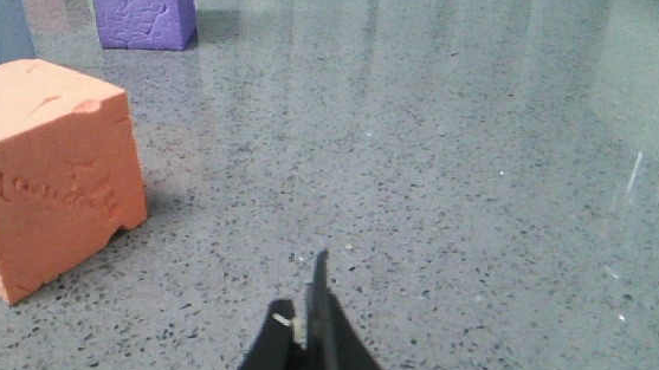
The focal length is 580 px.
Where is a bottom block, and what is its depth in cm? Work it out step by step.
Position in the image: (141, 0)
Edge pixels: (95, 5), (193, 4)
Size in pixels = √((193 - 95)² + (5 - 4)²) = 98 px
Actual size ≈ 6.8 cm
Depth = focal length · actual size / size in pixels = 580 · 6.8 / 98 = 40.2 cm
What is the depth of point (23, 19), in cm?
35.3
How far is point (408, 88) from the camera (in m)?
0.36
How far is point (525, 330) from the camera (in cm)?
19.5
